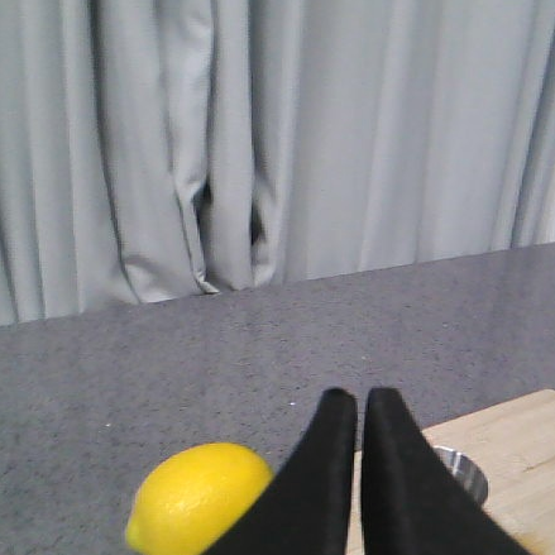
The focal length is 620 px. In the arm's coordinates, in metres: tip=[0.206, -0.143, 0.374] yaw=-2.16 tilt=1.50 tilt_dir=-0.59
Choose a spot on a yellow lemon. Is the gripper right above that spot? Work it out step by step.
Yellow lemon: at (194, 496)
Going straight down, the gripper lands: below the picture
Offset right in the picture ~ -0.076 m
Offset up in the picture ~ 0.170 m
Picture right, in the arm's axes = (cos(yaw), sin(yaw)) = (cos(-2.16), sin(-2.16)) = (-0.556, -0.831)
Picture up, in the arm's axes = (-sin(yaw), cos(yaw)) = (0.831, -0.556)
Move = offset right * picture right + offset up * picture up = -0.076 * (-0.556, -0.831) + 0.170 * (0.831, -0.556) = (0.184, -0.031) m
Goal = tip + move = (0.206, -0.143) + (0.184, -0.031) = (0.390, -0.174) m
Distance to move = sqrt(0.184**2 + (-0.031)**2) = 0.187 m
Lined up (within 0.02 m)? 0.187 >= 0.02, so no
